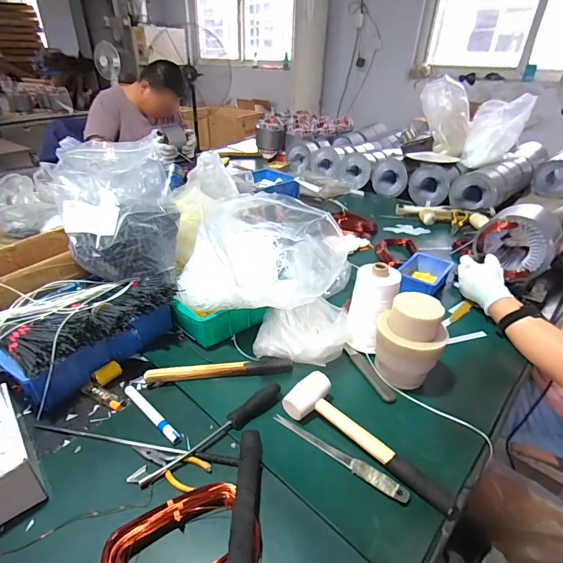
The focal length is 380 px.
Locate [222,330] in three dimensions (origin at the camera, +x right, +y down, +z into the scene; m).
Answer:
(-0.123, 0.101, 0.760)

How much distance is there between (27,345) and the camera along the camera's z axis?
23.03 inches

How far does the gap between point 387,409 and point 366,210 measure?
4.025 feet

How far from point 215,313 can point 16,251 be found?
488 mm

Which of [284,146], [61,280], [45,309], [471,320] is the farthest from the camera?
[284,146]

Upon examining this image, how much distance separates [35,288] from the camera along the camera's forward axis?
28.86 inches

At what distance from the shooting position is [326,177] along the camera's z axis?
1.827m

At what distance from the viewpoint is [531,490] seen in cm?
86.4

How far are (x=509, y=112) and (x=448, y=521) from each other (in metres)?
1.749

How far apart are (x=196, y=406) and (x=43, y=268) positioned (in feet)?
1.465

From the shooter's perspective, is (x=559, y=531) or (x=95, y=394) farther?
(x=559, y=531)

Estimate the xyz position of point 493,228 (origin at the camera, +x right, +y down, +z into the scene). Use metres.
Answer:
(0.499, -0.123, 0.925)

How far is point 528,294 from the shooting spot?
0.925 metres

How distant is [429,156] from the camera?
5.548 ft

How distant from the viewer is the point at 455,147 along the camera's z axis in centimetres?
178.6

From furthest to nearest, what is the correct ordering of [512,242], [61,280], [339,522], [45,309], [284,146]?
[284,146] → [512,242] → [61,280] → [45,309] → [339,522]

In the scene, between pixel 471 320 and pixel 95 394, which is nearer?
pixel 95 394

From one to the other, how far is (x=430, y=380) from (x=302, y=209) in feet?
1.284

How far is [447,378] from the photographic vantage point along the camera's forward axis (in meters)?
0.699

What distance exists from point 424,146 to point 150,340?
162.1cm

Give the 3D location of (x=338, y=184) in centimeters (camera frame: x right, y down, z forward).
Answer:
(25.0, -43.2, 171.1)

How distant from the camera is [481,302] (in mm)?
847

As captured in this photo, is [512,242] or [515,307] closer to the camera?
[515,307]
